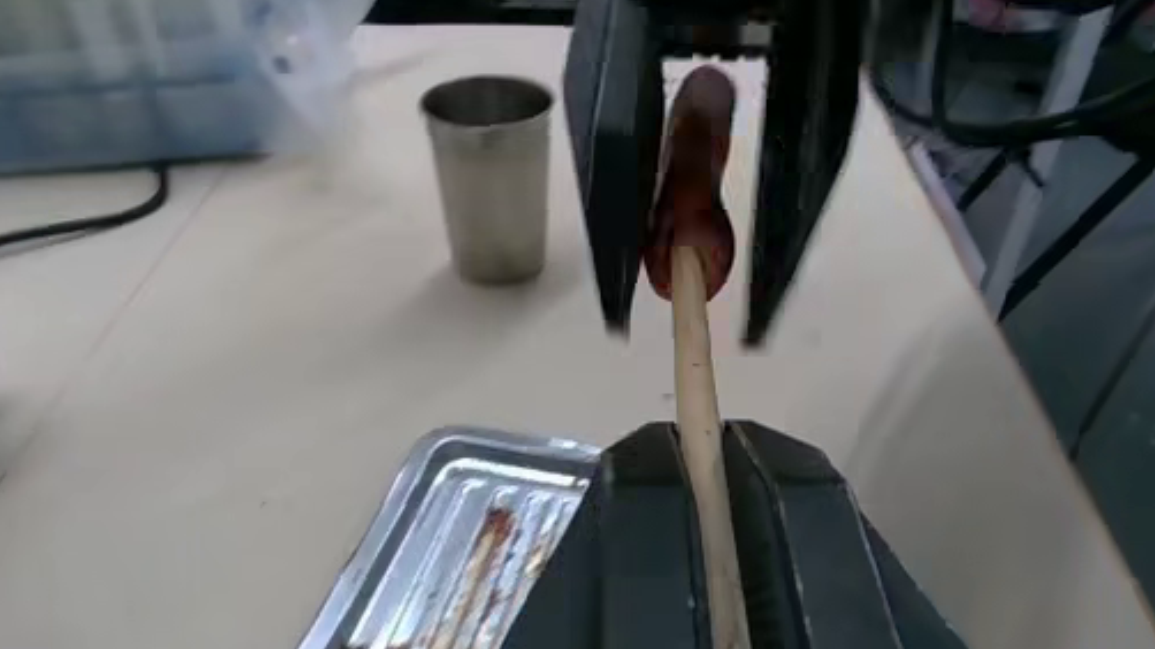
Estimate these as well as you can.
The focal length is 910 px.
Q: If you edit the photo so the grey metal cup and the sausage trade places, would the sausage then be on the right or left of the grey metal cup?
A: Left.
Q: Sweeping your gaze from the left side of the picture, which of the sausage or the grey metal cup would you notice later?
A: The sausage.
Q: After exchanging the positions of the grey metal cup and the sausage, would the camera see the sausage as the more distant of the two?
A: Yes.
